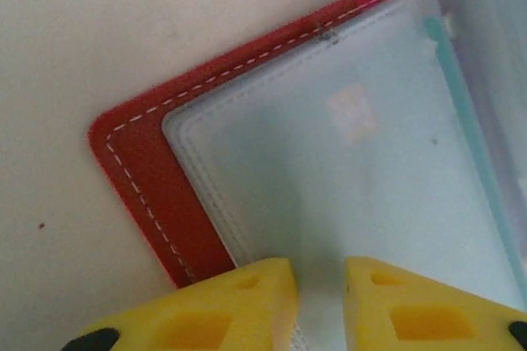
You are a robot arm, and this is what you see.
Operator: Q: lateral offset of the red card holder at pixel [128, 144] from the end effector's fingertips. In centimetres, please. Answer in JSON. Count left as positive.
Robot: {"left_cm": 3}
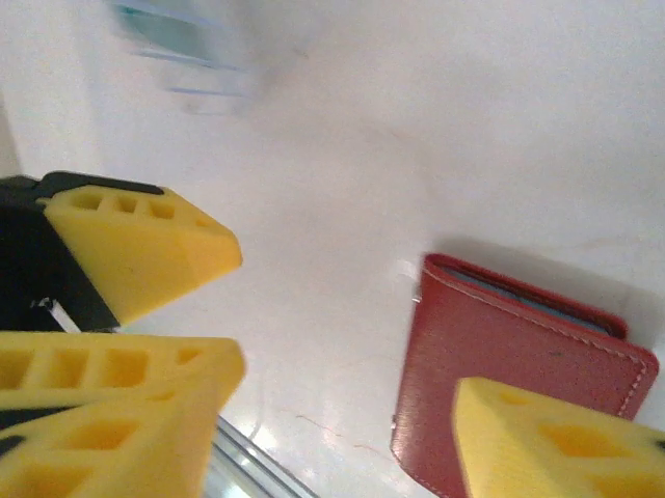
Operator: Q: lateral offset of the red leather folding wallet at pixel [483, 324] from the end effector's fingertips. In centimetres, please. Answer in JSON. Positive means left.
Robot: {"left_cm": -5}
